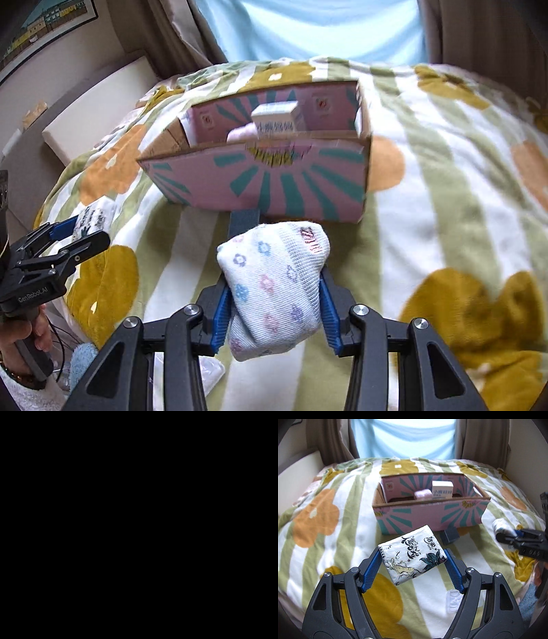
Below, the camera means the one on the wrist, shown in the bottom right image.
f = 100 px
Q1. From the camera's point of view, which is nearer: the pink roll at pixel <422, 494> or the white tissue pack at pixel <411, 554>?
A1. white tissue pack

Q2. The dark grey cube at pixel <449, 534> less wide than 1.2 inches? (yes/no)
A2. no

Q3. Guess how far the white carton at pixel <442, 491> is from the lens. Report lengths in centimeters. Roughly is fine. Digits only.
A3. 31

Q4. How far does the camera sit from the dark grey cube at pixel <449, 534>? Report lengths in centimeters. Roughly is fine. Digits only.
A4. 26

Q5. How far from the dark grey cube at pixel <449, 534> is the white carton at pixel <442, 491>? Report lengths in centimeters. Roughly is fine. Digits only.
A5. 14

